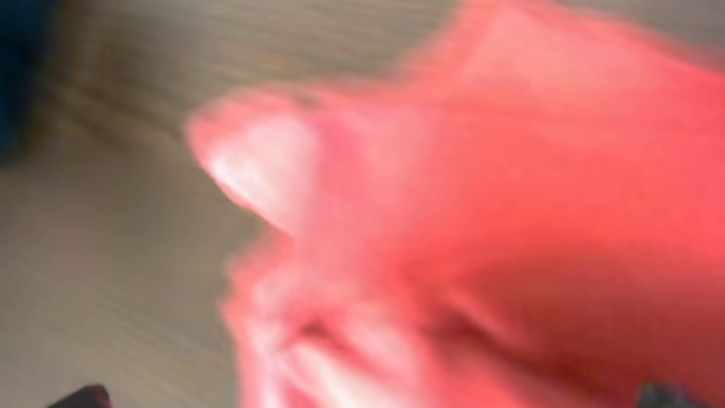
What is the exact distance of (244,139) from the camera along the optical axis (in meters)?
0.242

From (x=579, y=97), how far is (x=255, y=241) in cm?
13.7

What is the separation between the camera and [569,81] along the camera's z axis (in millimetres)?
199

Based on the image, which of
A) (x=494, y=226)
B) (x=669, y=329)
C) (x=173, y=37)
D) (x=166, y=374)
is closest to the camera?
(x=669, y=329)

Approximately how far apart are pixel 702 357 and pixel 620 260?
0.120ft

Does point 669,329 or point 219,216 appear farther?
point 219,216

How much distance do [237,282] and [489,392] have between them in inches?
4.26

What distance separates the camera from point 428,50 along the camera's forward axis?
225mm

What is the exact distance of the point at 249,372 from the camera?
7.95 inches

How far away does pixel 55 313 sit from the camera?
24.7 cm

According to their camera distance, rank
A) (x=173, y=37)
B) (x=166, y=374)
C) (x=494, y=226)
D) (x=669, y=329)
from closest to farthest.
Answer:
(x=669, y=329) < (x=494, y=226) < (x=166, y=374) < (x=173, y=37)

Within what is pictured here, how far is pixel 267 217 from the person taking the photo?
0.223m

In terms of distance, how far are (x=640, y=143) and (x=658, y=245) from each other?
0.036 m

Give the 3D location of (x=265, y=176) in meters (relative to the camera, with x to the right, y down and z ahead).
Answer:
(-0.042, -0.011, 0.230)

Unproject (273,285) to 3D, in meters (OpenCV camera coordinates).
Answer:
(-0.035, 0.032, 0.211)

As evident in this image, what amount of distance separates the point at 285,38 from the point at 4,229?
178 millimetres

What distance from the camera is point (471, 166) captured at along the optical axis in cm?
20.1

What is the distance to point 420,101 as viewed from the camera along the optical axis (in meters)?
0.217

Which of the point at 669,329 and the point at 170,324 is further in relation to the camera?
the point at 170,324

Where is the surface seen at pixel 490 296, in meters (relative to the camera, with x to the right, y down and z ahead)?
(0.044, 0.032, 0.181)

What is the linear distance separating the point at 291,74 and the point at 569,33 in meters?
0.118

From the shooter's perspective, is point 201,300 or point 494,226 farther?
point 201,300

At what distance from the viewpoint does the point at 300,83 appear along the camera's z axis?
24.3cm
